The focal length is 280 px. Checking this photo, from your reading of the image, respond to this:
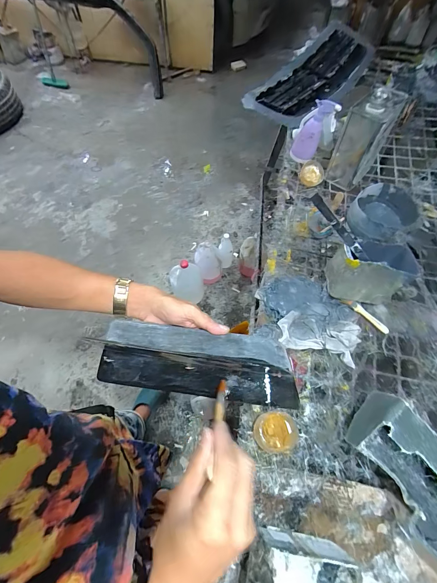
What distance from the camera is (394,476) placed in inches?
20.53

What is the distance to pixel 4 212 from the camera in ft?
5.881

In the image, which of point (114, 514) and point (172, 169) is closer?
point (114, 514)

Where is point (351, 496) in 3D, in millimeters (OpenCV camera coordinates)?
(271, 417, 564)

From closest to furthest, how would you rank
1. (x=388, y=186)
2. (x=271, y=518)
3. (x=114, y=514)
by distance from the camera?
(x=114, y=514), (x=271, y=518), (x=388, y=186)

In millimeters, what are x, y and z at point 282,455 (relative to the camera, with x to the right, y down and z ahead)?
(139, 356, 600)

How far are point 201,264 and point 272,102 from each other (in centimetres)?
76.2

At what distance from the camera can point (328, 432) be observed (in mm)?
623

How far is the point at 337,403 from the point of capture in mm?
652

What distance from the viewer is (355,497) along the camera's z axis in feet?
1.848

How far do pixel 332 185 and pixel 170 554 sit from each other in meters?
1.031

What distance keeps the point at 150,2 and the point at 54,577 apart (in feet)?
9.326

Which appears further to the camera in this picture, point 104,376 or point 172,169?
point 172,169

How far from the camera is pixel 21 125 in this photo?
2.123m

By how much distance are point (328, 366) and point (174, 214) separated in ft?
4.690

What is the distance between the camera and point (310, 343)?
0.697m

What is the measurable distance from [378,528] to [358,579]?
0.517ft

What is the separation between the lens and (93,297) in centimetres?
39.4

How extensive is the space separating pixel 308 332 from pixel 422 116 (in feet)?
3.390

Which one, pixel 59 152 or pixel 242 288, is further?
pixel 59 152

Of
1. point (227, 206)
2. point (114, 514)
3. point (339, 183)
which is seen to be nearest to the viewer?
point (114, 514)

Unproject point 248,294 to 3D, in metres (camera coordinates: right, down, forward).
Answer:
(0.170, 0.016, 1.553)

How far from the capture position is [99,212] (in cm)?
177.7
